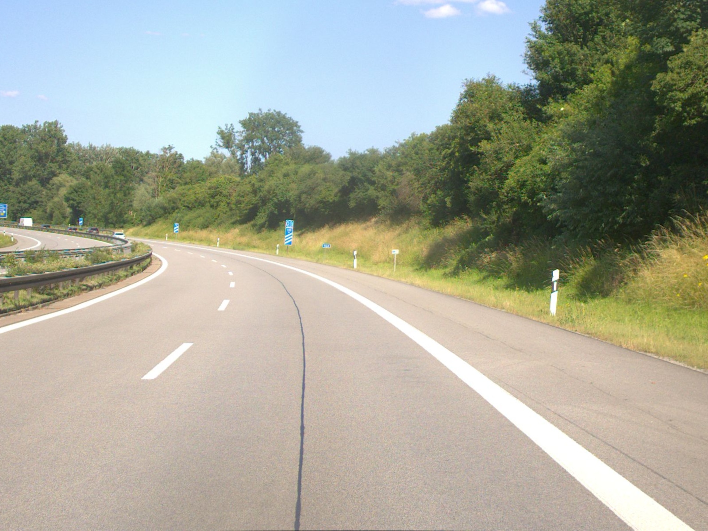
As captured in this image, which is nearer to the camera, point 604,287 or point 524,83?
point 604,287

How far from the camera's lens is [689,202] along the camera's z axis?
147 ft

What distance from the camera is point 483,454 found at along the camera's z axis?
10954 mm

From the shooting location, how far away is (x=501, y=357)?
19.8 m

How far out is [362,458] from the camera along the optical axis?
35.6ft

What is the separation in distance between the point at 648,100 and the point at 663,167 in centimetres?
294

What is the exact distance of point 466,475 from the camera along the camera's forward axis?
32.8 feet

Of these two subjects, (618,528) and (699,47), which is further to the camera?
(699,47)

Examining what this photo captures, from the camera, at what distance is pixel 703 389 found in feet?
51.5

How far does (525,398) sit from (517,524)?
6.46 meters

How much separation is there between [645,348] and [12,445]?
40.6 feet

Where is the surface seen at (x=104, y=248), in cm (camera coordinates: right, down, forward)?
(-933, -61, 5664)

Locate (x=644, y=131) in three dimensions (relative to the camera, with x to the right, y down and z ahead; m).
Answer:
(8.19, -3.76, 42.91)

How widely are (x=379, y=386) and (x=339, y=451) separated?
4.86 m

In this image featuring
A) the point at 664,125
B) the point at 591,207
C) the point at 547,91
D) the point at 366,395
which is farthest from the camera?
the point at 547,91

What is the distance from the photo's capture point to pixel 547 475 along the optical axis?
10069 millimetres

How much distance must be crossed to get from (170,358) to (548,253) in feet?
110

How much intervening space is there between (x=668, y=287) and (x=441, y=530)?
98.7 feet

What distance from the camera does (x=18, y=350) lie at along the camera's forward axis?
21215 millimetres

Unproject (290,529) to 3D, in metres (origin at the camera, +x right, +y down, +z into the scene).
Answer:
(-0.34, 1.41, 8.14)

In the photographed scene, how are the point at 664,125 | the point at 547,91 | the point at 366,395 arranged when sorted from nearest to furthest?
the point at 366,395 < the point at 664,125 < the point at 547,91

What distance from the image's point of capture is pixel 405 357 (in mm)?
19838

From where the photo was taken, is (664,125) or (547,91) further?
(547,91)
